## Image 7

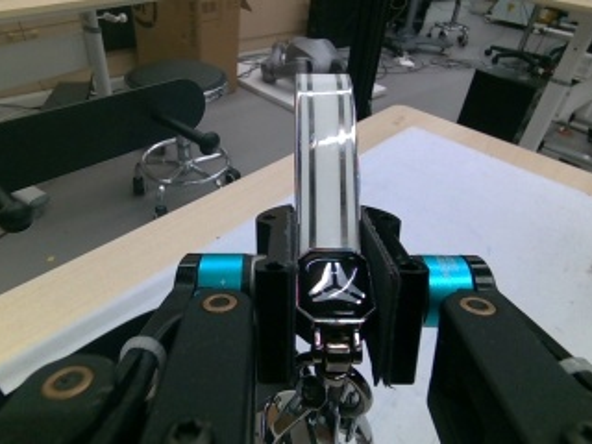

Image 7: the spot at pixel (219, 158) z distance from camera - 168 centimeters
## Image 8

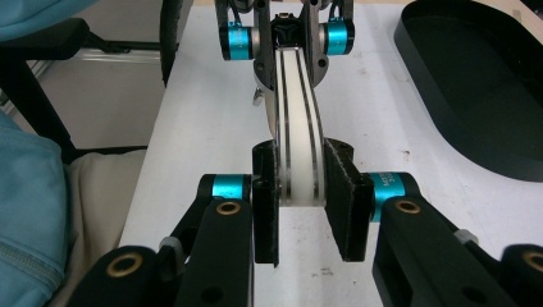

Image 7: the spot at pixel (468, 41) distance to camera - 386 centimeters
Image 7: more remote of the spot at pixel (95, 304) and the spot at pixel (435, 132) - the spot at pixel (435, 132)
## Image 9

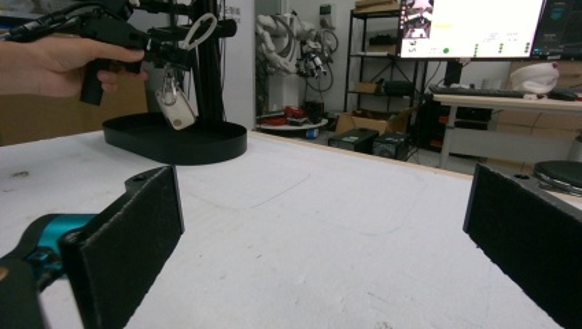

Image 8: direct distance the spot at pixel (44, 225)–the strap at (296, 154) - 36 centimeters
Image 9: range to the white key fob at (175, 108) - 42 centimeters
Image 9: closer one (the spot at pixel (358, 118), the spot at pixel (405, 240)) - the spot at pixel (405, 240)
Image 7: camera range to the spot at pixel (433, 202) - 47 centimeters
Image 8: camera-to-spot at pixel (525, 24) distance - 45 centimeters
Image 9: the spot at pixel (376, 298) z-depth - 19 centimeters
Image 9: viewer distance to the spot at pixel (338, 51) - 337 centimeters
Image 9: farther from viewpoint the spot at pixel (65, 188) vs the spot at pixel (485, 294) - the spot at pixel (65, 188)
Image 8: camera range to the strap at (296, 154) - 8 centimeters
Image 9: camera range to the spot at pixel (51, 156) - 44 centimeters
